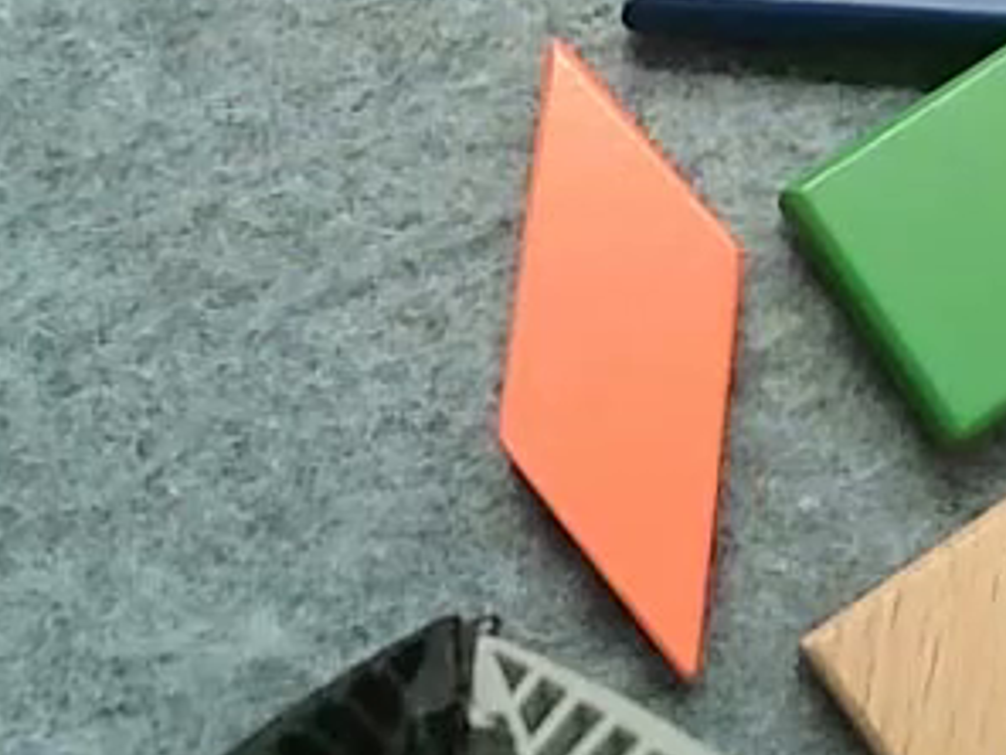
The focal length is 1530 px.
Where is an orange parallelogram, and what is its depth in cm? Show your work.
Location: (623, 351)
Edges: (504, 347), (734, 372)
Size in the image = sqrt((734 - 504)**2 + (372 - 347)**2) = 231 px
Real size ~ 2.6 cm
Distance from the camera = focal length * real size / size in the image = 1530 * 2.6 / 231 = 17.2 cm
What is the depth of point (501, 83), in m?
0.189
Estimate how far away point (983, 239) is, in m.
0.172
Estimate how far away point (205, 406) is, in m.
0.185
